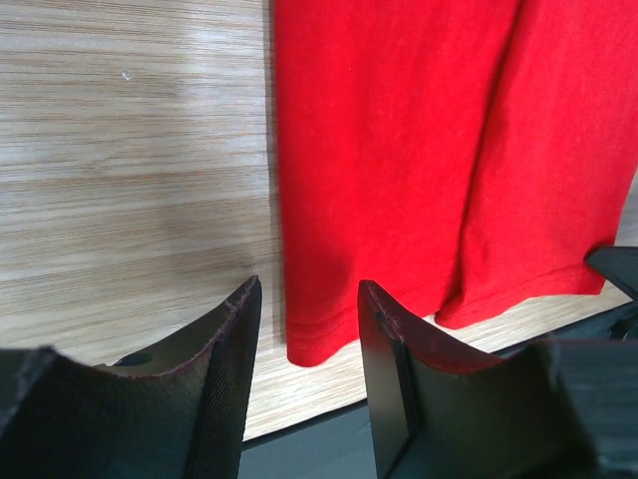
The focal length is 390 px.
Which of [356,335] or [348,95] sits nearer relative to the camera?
[348,95]

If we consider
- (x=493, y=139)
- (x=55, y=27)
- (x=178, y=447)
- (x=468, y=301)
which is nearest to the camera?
(x=178, y=447)

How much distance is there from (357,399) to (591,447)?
0.600 feet

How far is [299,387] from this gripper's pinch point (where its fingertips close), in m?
0.058

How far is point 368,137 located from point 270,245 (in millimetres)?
54

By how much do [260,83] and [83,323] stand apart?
0.097 metres

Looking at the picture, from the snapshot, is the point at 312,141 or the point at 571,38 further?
the point at 571,38

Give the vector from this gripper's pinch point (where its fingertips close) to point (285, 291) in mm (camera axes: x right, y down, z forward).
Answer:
(-10, 1, 3)

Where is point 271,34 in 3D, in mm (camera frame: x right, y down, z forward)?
(-15, -64, 120)

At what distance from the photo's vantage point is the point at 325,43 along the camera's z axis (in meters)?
0.123

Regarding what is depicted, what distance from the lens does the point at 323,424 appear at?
195mm

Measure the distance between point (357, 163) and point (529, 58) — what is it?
3.39 inches

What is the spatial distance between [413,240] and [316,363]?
6.8cm

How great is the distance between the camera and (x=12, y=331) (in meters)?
0.118

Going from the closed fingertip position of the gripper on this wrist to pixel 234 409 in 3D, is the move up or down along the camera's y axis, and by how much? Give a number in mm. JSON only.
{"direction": "down", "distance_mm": 22}

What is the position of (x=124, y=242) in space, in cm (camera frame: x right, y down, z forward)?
(-6.2, 0.0, 12.3)

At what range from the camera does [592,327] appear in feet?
0.934

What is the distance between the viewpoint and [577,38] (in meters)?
0.169

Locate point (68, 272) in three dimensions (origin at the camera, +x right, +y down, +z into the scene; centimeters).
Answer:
(-7.7, 1.0, 11.9)

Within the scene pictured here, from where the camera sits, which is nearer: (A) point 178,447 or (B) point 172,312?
(A) point 178,447

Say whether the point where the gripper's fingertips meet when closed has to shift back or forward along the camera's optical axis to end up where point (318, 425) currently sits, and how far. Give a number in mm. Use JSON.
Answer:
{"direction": "forward", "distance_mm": 44}

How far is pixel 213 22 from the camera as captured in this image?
0.112 m

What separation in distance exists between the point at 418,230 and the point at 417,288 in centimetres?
3.1

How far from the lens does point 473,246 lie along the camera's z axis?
0.609 ft

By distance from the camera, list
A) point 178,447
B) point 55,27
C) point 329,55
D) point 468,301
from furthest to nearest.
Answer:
point 468,301
point 329,55
point 55,27
point 178,447

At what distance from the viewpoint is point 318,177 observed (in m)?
0.137

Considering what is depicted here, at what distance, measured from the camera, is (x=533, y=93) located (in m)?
0.167
